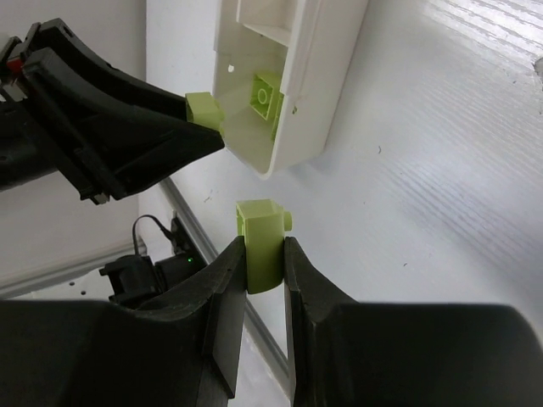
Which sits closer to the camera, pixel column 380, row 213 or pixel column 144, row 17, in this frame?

pixel column 380, row 213

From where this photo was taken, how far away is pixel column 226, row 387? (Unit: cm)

roughly 8.3 cm

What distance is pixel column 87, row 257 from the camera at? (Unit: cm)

roughly 83.0 cm

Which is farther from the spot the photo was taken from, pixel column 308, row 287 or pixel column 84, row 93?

pixel column 84, row 93

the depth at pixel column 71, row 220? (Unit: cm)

roughly 73.5 cm

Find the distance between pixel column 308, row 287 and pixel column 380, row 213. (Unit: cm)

roughly 17.8 cm

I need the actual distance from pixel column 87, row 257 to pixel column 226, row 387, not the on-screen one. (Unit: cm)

roughly 88.7 cm

